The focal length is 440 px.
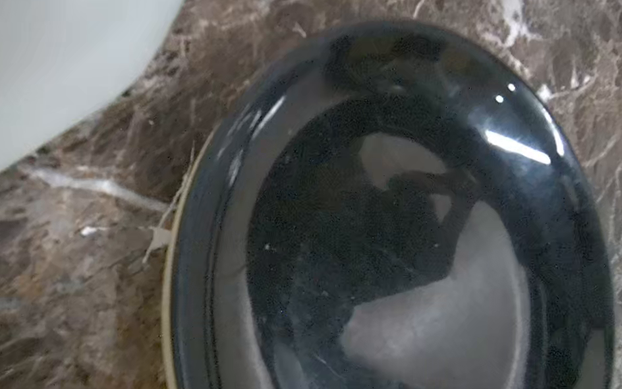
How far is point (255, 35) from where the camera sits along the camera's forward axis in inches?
5.62

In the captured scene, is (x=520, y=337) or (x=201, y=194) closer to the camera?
(x=201, y=194)

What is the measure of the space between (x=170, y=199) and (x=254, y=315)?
1.51 inches

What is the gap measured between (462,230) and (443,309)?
0.078 feet

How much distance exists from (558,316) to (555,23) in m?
0.13

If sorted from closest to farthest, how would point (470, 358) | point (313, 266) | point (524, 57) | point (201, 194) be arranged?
point (201, 194) < point (313, 266) < point (470, 358) < point (524, 57)

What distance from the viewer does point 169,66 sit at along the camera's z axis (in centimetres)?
12.6

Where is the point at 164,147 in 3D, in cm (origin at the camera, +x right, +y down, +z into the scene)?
(-4.1, -1.2, 12.0)

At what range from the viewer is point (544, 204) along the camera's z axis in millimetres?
155

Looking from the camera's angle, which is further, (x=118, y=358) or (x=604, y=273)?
(x=604, y=273)

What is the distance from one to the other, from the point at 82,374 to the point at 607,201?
0.22 meters

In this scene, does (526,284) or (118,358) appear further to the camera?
(526,284)

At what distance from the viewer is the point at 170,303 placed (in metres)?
0.09

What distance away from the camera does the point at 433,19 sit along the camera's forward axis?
183mm

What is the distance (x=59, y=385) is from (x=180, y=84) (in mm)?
81

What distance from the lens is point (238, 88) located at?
5.34 inches

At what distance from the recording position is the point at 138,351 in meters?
0.10

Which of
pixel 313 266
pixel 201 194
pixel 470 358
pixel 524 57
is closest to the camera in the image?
pixel 201 194

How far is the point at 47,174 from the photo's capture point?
0.340 ft

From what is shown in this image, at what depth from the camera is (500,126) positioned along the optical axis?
0.15m

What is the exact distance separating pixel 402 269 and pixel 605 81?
0.16 meters

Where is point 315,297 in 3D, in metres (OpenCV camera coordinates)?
(0.001, 0.026, 0.117)

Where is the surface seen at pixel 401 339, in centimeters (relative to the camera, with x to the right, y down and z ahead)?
(2.6, 4.0, 12.8)
